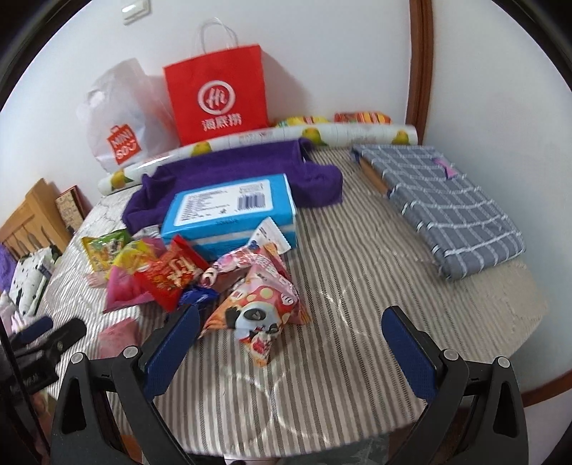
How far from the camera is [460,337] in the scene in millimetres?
165

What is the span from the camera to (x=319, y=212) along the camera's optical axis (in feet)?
1.040

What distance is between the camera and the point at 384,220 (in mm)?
298

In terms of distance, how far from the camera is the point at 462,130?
1.322 feet

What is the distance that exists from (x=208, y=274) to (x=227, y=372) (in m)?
0.101

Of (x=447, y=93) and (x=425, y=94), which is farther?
(x=425, y=94)

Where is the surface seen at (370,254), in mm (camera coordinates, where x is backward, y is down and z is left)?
(-252, 12, -96)

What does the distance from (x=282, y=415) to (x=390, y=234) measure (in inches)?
9.82

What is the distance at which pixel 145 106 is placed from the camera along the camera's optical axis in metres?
0.363

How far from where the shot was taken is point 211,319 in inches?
5.97

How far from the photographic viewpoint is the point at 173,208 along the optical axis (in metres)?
0.251

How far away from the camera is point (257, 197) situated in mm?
246

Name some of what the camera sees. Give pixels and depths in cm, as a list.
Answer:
- panda packet (259,304): 15.4 cm

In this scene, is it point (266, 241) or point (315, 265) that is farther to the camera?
point (315, 265)

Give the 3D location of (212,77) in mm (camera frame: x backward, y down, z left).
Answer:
(-366, -372, 175)

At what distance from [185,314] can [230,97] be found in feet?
1.619

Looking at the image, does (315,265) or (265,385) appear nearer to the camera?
(265,385)

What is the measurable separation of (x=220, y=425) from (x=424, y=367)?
16.6 cm
